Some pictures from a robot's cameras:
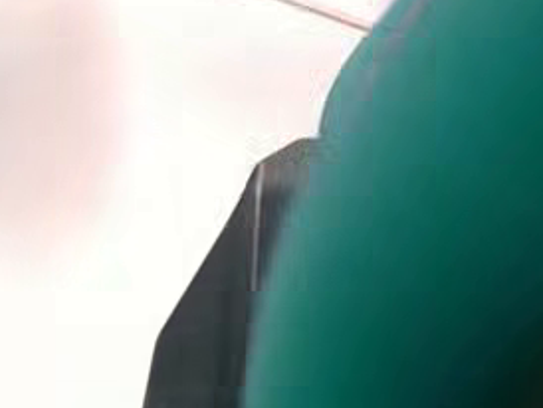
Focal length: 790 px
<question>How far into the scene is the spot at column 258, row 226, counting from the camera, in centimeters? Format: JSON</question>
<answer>{"result_cm": 7.4}</answer>
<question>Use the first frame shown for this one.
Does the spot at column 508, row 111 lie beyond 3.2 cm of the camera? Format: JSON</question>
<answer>{"result": true}</answer>
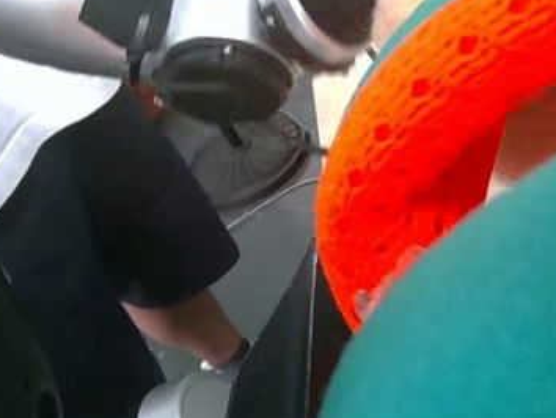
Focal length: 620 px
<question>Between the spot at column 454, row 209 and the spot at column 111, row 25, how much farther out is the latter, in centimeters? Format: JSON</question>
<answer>{"result_cm": 23.0}</answer>
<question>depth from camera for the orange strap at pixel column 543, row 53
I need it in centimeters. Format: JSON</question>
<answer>{"result_cm": 5.6}</answer>
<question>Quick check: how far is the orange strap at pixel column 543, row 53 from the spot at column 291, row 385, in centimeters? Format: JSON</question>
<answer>{"result_cm": 4.2}</answer>
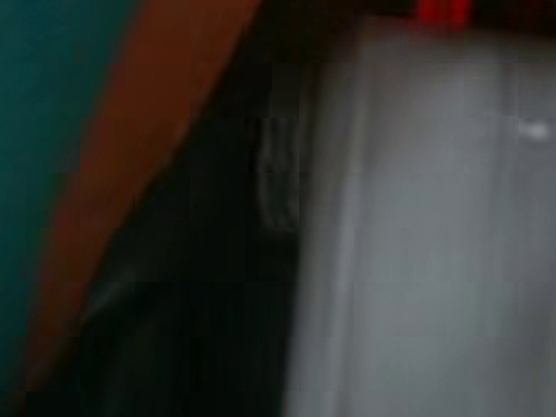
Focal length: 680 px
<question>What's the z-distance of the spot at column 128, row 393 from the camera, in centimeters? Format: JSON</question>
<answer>{"result_cm": 6.7}</answer>
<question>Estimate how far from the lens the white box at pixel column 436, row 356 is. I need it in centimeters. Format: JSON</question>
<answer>{"result_cm": 6.1}</answer>
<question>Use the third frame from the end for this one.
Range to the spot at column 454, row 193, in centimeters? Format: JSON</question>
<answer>{"result_cm": 5.7}</answer>
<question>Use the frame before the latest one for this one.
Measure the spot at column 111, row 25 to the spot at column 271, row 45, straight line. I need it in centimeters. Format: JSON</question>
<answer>{"result_cm": 7.4}</answer>
